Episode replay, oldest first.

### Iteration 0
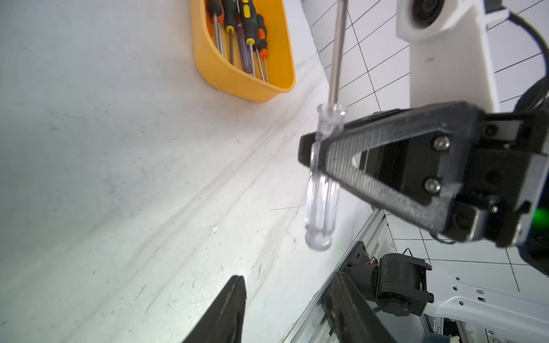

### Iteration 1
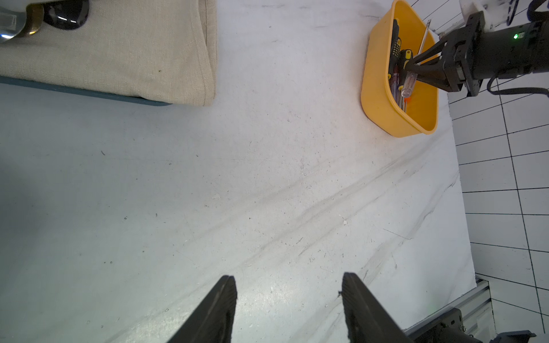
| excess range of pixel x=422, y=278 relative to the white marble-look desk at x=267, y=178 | 14.4 cm |
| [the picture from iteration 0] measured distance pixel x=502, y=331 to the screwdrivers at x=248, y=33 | 56.7 cm |
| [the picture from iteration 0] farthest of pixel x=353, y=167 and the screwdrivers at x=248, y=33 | the screwdrivers at x=248, y=33 |
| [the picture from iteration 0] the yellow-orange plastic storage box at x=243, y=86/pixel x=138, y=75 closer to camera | pixel x=138, y=75 |
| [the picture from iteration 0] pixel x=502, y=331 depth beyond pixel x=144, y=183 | 5.8 cm |
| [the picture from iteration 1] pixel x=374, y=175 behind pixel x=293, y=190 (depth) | 9.2 cm |
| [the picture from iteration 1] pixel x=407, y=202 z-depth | 41.0 cm |
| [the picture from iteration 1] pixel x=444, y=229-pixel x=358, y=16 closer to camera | pixel x=358, y=16 |
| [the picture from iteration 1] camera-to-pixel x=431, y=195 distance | 46.2 cm |
